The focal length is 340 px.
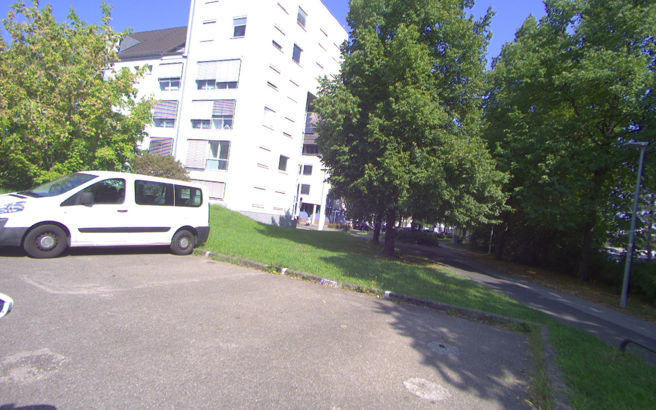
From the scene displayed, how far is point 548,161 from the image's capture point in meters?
13.2

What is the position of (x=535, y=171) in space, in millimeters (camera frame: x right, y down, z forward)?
(7690, -1525, 12583)

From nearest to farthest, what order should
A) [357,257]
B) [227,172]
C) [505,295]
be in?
1. [505,295]
2. [357,257]
3. [227,172]

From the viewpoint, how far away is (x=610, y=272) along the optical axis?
47.9 ft

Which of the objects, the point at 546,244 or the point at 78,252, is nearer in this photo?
the point at 78,252

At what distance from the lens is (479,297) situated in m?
8.04

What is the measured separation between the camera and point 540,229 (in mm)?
22218

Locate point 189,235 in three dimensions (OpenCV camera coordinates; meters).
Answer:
(-3.81, 0.57, 9.18)

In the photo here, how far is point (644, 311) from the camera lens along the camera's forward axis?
29.6 feet

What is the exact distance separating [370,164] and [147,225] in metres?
6.82

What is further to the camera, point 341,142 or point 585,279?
point 585,279

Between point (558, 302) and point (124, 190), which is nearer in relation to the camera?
point (124, 190)

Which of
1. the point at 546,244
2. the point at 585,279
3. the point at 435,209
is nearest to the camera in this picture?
the point at 435,209

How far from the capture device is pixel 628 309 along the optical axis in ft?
30.0

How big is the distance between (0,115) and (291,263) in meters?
11.3

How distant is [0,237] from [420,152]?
10.9 metres

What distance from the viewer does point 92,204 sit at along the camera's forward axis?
7.06 m

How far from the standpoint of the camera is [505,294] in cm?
933

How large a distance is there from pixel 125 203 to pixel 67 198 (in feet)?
3.67

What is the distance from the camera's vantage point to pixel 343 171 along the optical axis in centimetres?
1430

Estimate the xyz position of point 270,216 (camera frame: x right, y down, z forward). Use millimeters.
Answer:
(-4933, 209, 28032)

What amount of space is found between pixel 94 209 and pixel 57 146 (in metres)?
8.78

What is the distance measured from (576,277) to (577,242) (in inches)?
67.7
